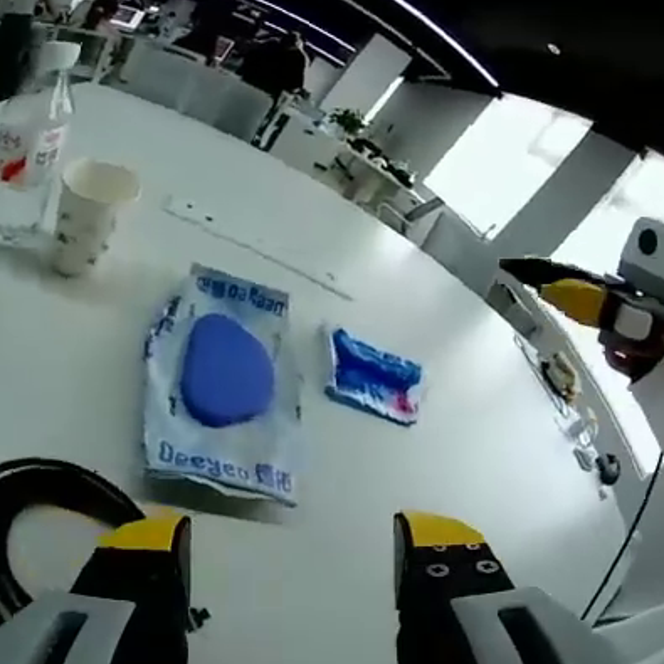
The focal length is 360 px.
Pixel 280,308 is 2.1cm above the work surface.
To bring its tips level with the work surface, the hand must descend 9.3cm.
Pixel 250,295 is 2.1cm above the work surface.
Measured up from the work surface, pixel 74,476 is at 1.6cm.
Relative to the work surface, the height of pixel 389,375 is 2.1cm.
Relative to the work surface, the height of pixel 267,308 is 1.7cm.
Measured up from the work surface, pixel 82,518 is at 0.0cm.
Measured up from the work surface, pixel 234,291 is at 1.9cm.
